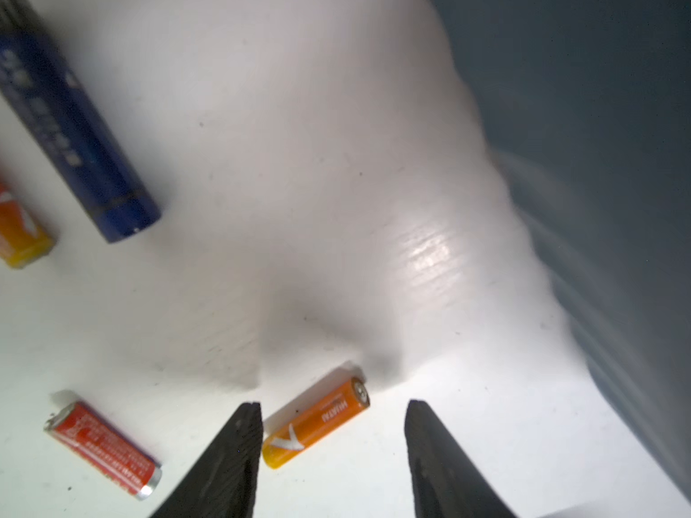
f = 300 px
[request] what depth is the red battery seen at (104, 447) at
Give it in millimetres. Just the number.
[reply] 105
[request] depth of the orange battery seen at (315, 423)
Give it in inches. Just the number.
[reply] 4.0
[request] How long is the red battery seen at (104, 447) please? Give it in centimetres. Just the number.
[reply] 4.3
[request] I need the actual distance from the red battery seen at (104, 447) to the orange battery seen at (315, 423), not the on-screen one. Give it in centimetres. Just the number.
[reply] 7.5
